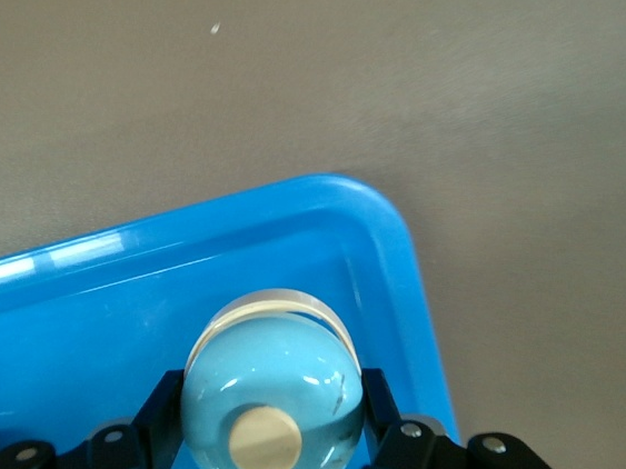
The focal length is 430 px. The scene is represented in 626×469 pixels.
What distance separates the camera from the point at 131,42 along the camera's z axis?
0.187 meters

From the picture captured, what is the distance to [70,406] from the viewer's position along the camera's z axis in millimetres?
201

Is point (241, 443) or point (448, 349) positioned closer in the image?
point (241, 443)

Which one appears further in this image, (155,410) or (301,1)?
(301,1)

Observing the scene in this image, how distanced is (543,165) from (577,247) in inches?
1.71

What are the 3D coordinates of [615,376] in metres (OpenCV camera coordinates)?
(0.149, 0.070, 0.215)

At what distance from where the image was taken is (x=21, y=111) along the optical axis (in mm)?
188

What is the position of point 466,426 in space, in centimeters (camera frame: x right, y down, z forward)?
(7.6, 9.5, 21.4)

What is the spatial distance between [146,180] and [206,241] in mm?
49

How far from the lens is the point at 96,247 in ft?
0.531

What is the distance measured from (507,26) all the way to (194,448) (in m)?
0.213

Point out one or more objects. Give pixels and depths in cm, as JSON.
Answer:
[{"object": "light blue bell", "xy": [271, 407], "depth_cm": 12.0}]

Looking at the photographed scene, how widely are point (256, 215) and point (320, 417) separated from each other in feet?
0.253

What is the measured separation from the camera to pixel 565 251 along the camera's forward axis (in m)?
0.208

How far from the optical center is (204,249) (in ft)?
0.599

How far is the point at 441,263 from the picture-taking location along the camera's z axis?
0.205m

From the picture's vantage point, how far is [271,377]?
123 mm

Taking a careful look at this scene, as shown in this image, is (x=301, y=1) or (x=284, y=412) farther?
(x=301, y=1)
